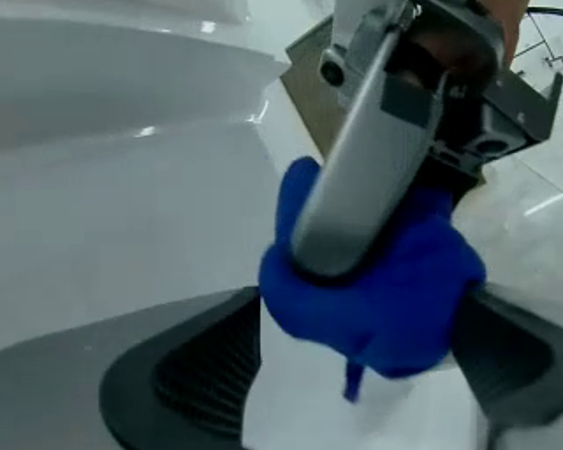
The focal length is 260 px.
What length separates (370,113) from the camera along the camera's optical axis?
0.245 feet

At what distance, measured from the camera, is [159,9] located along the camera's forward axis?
97mm

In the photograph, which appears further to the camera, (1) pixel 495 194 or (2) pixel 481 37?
(1) pixel 495 194

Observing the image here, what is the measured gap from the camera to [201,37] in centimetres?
12.1

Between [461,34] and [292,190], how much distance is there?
0.319 feet

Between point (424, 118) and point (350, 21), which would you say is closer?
point (424, 118)

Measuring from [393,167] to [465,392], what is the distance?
27.6 centimetres

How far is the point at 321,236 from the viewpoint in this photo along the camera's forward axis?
0.268ft

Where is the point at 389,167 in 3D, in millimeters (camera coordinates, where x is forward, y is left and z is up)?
(75, -33, 17)

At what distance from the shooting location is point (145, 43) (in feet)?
0.341

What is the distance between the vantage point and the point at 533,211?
39.7 centimetres

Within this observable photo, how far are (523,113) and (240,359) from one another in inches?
6.29

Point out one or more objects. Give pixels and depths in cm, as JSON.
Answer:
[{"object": "blue cloth", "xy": [370, 292], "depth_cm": 8.3}]

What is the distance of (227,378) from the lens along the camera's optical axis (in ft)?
0.270

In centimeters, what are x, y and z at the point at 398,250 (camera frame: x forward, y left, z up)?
(8.4, -3.8, -1.0)

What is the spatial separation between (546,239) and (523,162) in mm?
462

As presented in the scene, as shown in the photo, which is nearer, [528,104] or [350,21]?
[528,104]

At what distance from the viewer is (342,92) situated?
15.4 centimetres
